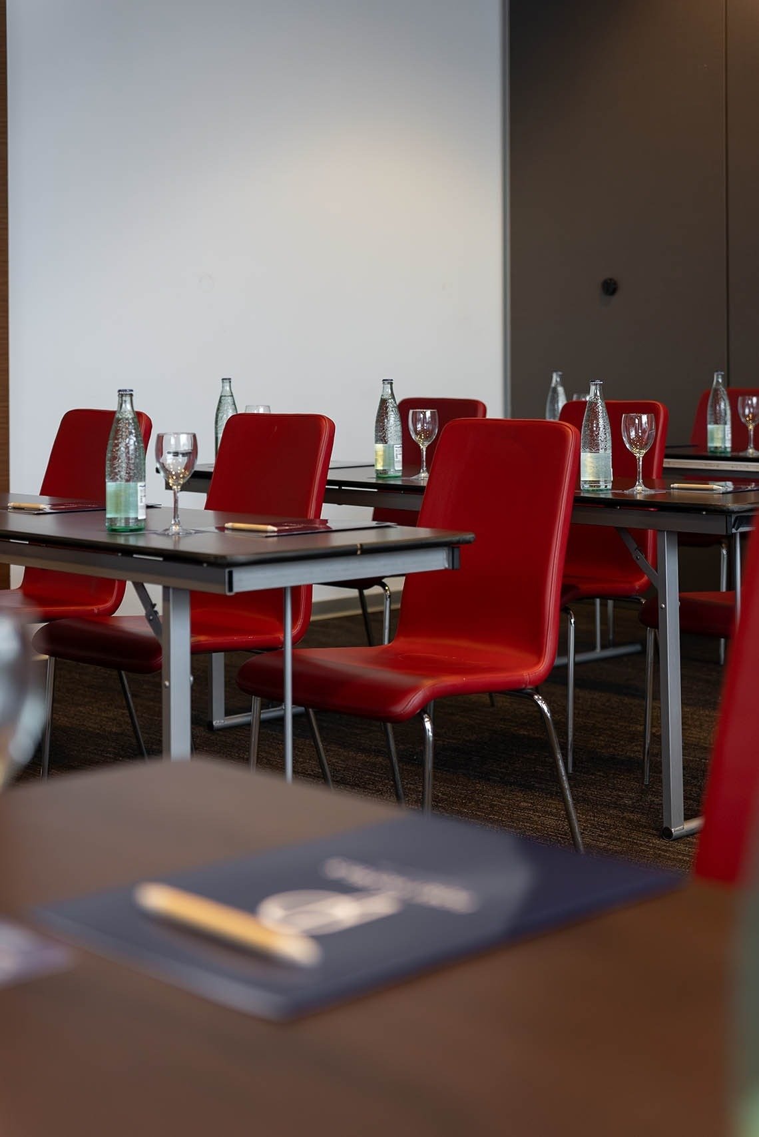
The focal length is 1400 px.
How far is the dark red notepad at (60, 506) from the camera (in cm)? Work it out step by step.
Edges: (6, 509), (102, 505)
Real size ~ 22.2 cm
Size in the image = sqrt((102 - 6)**2 + (509 - 505)**2) = 96 px
Distance from the camera = focal length * real size / size in the image = 1400 * 22.2 / 96 = 323.8 cm
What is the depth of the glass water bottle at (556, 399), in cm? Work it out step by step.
Edges: (560, 372), (550, 420)
Real size ~ 18.1 cm
Size in the image = sqrt((560 - 550)**2 + (420 - 372)**2) = 49 px
Distance from the camera = focal length * real size / size in the image = 1400 * 18.1 / 49 = 517.1 cm
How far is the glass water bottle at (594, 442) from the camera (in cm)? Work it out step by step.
Edges: (596, 380), (596, 491)
Real size ~ 28.4 cm
Size in the image = 491 - 380 = 111 px
Distance from the camera = focal length * real size / size in the image = 1400 * 28.4 / 111 = 358.2 cm
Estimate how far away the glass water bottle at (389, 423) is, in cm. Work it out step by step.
Edges: (388, 378), (387, 478)
Real size ~ 29.6 cm
Size in the image = sqrt((388 - 387)**2 + (478 - 378)**2) = 100 px
Distance from the camera = focal length * real size / size in the image = 1400 * 29.6 / 100 = 414.4 cm
